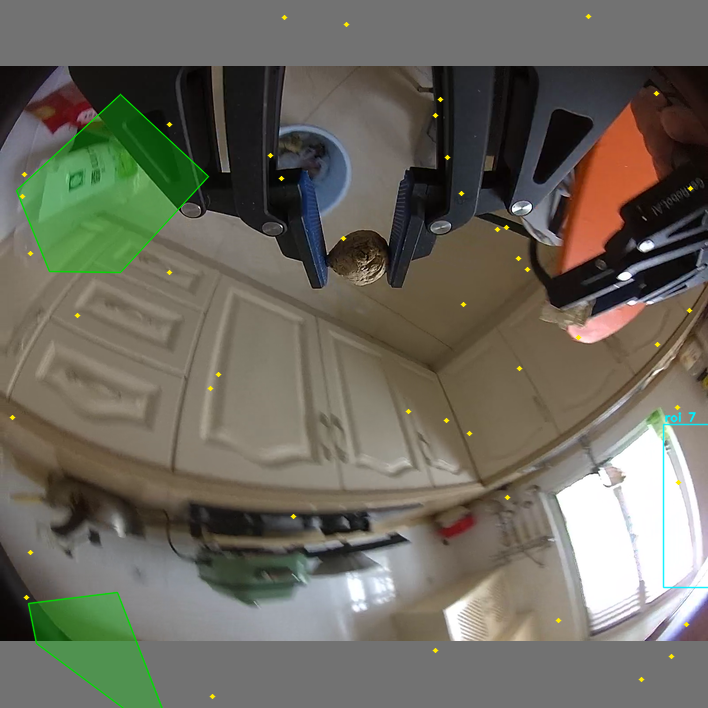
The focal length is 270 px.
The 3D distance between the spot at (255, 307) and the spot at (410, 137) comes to 750 mm.
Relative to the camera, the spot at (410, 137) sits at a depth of 658 mm.
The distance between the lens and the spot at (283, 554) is 482 mm.
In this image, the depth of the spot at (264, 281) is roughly 961 mm.
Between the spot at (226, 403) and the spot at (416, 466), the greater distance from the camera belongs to the spot at (416, 466).
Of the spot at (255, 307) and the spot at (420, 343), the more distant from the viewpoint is the spot at (420, 343).
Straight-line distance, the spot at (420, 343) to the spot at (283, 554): 1139 mm.
